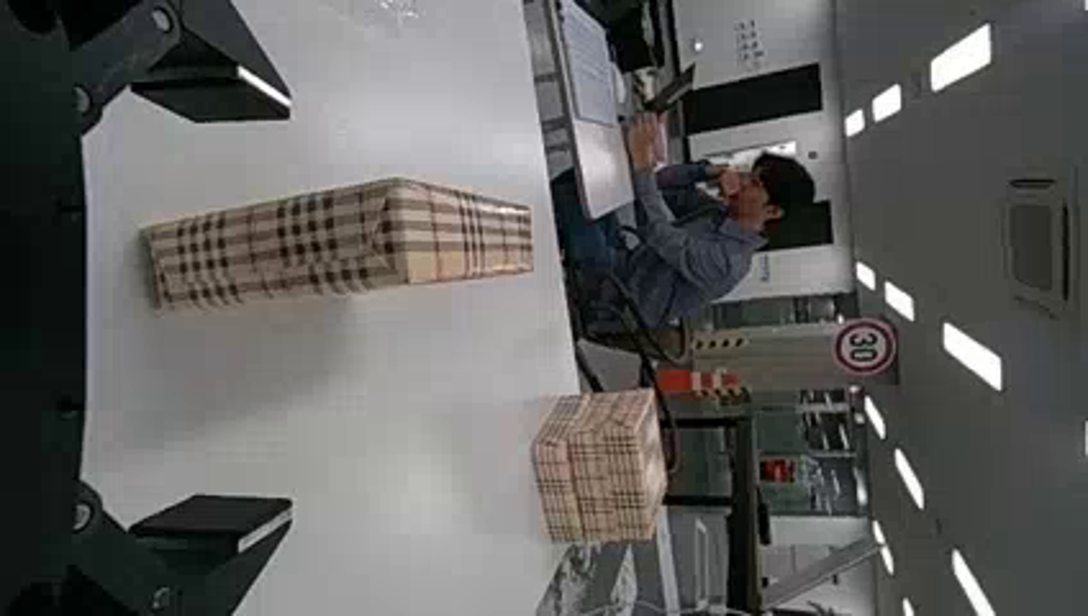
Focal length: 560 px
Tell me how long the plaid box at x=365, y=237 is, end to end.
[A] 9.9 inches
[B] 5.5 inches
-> B
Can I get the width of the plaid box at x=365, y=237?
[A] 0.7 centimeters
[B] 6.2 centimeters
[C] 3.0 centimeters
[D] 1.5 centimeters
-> C
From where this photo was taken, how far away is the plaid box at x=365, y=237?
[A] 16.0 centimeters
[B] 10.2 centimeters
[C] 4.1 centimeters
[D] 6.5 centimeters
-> A
